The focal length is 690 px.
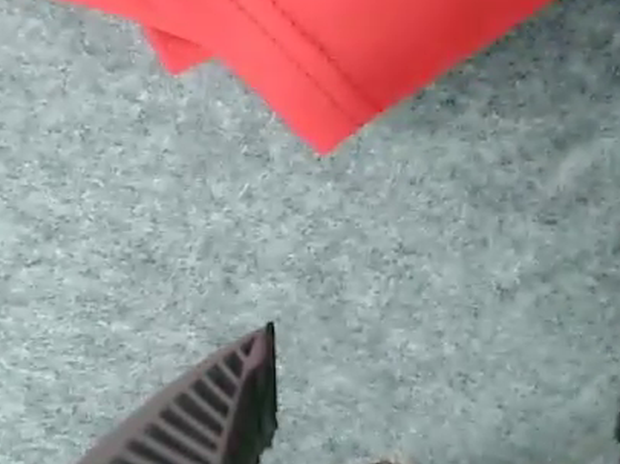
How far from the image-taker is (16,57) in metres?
0.163

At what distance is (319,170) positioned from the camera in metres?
0.179

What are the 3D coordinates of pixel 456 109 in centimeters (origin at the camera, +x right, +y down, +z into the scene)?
(3.7, -3.1, 17.2)

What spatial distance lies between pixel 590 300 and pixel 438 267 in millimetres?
47

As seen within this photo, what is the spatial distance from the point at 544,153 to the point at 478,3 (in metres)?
0.059

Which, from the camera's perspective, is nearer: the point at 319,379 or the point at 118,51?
the point at 118,51

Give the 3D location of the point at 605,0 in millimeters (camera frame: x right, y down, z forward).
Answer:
(69, -54, 161)

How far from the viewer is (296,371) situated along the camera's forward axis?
211 mm

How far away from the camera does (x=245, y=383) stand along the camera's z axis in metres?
0.109

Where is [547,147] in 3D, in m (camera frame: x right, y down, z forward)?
(0.061, -0.022, 0.177)

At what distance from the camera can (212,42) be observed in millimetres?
138

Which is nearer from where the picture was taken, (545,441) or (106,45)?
(106,45)

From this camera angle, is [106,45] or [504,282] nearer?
[106,45]

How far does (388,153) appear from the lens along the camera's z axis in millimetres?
178

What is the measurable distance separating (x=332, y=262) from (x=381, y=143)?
0.123 ft

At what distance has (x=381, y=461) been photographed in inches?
8.80

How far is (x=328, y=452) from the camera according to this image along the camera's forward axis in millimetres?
223

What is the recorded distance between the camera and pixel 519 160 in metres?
0.179

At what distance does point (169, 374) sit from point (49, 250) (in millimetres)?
52

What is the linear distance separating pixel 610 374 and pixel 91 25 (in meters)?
0.177

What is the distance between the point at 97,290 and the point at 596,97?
14.2cm
